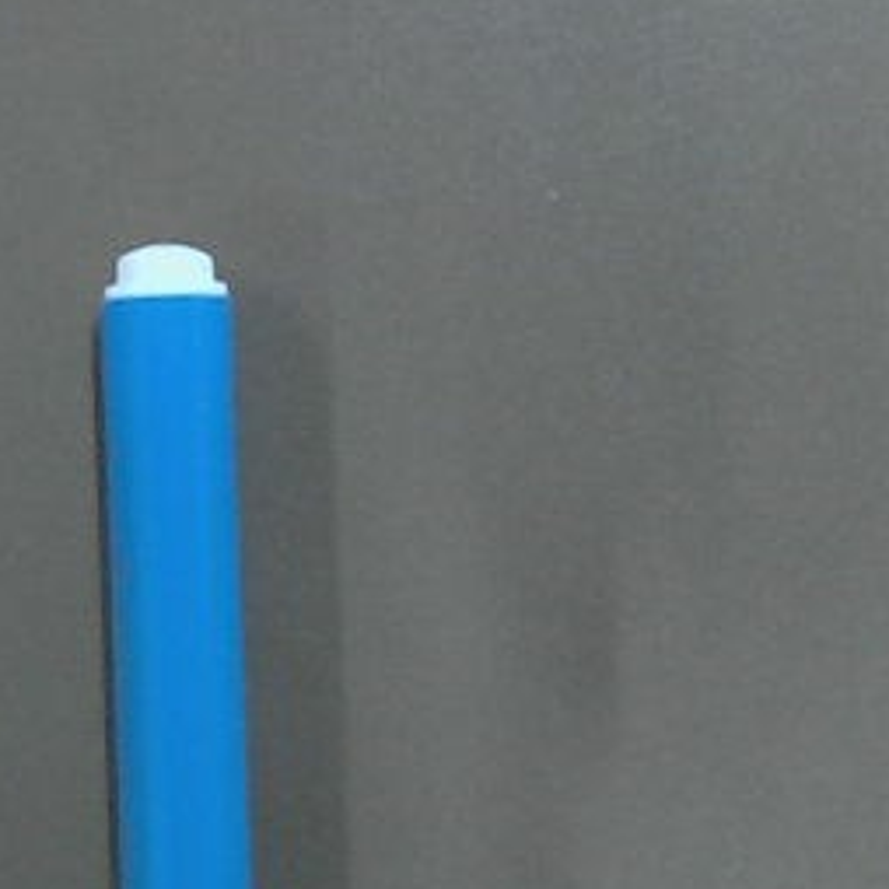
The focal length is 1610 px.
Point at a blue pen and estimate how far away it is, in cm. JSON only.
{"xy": [169, 418], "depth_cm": 19.3}
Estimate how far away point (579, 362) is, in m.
0.20
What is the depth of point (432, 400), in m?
0.20
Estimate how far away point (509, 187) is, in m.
0.21
